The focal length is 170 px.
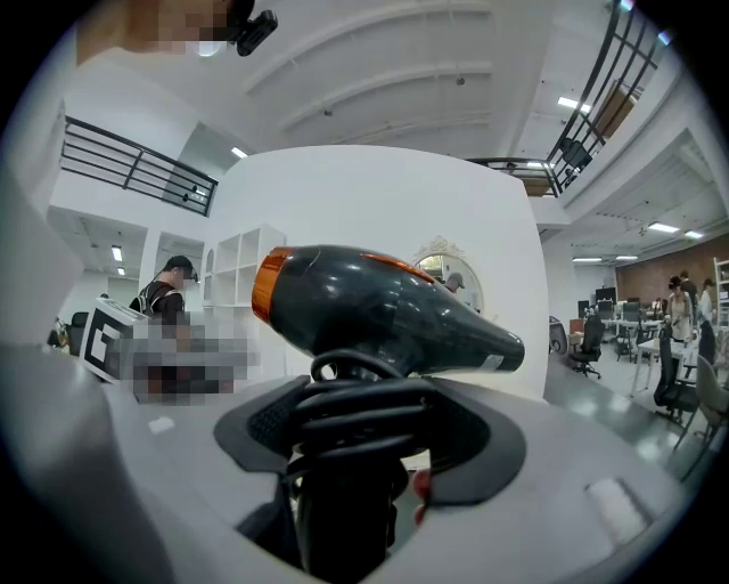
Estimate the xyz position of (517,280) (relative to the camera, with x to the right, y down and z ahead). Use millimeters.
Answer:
(866, -67, 777)

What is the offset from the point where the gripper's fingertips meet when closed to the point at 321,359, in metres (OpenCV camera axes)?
(-0.018, -0.014, -0.012)

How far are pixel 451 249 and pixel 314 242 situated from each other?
0.95 m

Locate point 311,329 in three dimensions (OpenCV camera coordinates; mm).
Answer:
(-30, 21, 93)

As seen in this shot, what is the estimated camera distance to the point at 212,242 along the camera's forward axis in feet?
6.49

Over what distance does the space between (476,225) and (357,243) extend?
0.76 metres

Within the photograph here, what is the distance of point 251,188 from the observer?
1.75 metres

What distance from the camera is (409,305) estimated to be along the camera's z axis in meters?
0.09

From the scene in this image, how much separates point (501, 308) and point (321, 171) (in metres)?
1.73

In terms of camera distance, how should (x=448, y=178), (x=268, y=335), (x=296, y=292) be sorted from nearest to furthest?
(x=296, y=292)
(x=448, y=178)
(x=268, y=335)

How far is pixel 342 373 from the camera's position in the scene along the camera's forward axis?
3.73 inches

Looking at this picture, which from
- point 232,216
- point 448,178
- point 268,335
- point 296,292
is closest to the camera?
point 296,292

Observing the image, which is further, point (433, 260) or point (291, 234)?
point (291, 234)

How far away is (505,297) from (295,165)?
2141mm

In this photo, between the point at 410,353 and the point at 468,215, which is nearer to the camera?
the point at 410,353

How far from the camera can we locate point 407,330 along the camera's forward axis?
0.09 m

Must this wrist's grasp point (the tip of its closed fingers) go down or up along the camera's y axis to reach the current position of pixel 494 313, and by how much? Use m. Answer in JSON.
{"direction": "down", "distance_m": 0.062}

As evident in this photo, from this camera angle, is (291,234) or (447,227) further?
(291,234)

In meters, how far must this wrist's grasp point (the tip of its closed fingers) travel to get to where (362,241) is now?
1.07

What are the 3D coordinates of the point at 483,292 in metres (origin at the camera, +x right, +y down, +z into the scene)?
(0.648, 0.004, 0.823)

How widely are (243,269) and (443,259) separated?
1.48 m

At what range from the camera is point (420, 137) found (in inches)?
137.39

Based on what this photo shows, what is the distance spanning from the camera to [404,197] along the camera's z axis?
40.71 inches

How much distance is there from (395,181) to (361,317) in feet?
4.19

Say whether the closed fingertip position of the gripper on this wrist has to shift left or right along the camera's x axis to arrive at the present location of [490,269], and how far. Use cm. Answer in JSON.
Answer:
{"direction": "right", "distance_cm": 70.8}

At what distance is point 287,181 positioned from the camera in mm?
1500

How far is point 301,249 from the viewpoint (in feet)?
0.32
